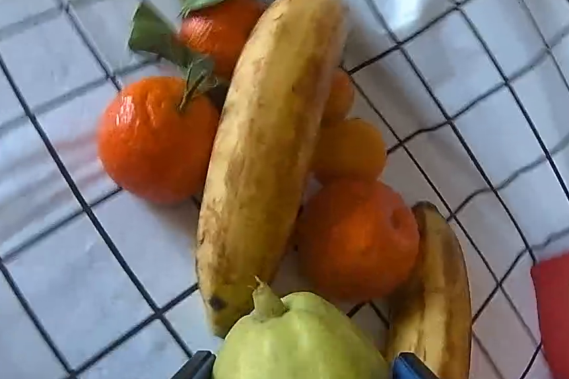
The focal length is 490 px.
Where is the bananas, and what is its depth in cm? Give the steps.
Pixel: (272, 145)
Edges: (214, 143), (311, 172)
Size in pixels = √((311 - 214)² + (172 - 143)²) = 101 px
Real size ≈ 3.4 cm
Distance from the camera = focal length × real size / size in pixels = 490 × 3.4 / 101 = 16.5 cm
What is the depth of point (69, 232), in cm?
16.6
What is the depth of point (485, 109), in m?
0.242
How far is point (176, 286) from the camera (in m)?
0.179
